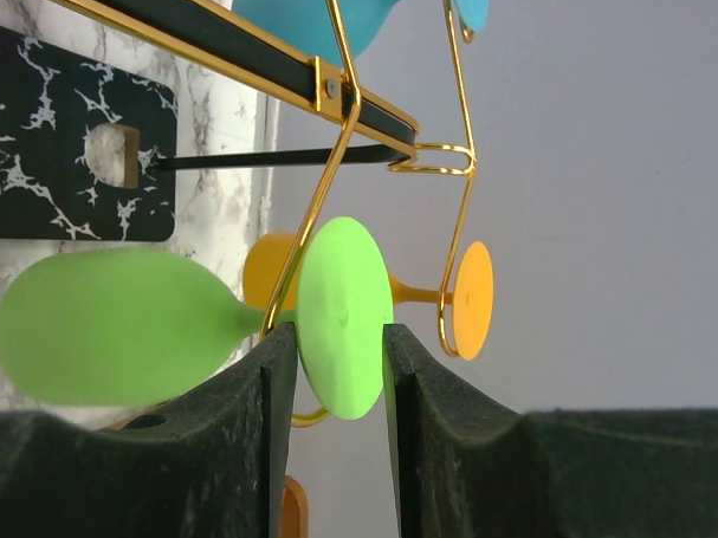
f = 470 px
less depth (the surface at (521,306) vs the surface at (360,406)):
surface at (360,406)
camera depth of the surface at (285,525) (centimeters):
37.7
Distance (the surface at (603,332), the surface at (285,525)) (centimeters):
31.7
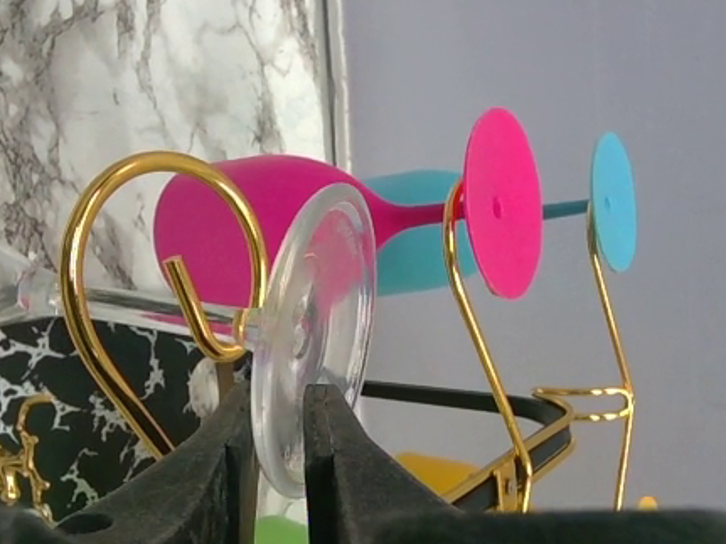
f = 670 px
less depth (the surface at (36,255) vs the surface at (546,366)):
surface at (36,255)
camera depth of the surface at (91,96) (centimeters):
43.3
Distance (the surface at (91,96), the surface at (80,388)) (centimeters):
19.2
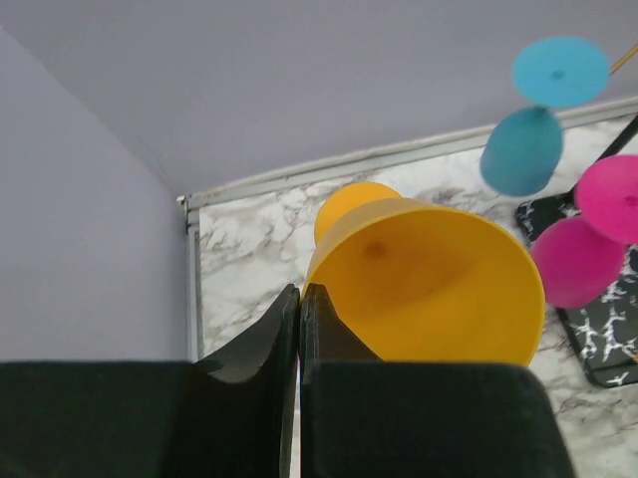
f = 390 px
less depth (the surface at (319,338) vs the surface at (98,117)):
surface at (319,338)
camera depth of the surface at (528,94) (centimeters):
33.0
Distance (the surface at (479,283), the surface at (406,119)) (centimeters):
50.7
